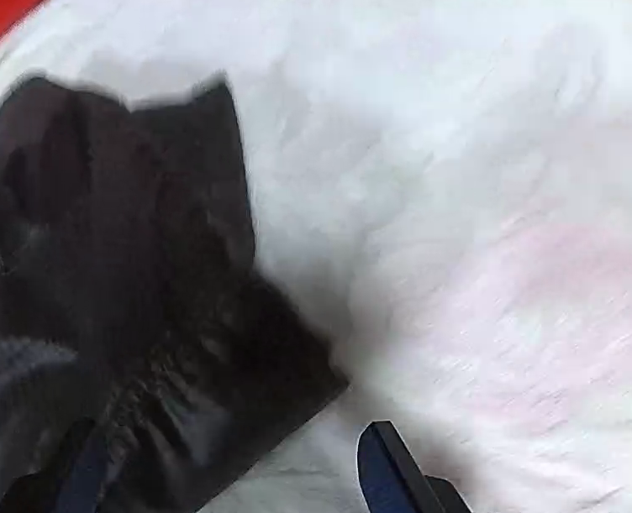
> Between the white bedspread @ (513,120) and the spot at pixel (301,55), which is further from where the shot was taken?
The spot at pixel (301,55).
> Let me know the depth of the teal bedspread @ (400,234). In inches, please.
I'd need a view that shows the teal bedspread, and this one doesn't.
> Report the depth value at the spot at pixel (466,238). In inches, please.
6 inches.
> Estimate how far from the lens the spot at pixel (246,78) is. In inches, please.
10 inches.
